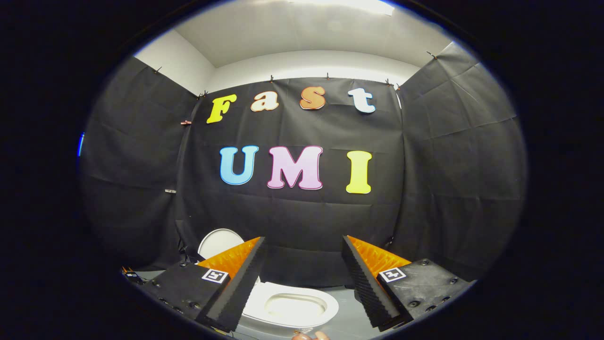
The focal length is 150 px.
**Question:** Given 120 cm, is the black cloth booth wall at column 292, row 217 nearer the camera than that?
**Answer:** yes

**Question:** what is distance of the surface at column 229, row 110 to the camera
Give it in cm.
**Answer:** I'd say 113.0 cm.

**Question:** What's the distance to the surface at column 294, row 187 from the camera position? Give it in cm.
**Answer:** It's roughly 98.1 cm from the lens.

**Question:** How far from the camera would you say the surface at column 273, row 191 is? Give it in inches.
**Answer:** The depth is 39.3 in.

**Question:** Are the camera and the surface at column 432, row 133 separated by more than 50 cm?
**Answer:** yes

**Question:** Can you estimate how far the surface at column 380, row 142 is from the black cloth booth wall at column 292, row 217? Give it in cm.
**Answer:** They're about 83.5 cm apart.

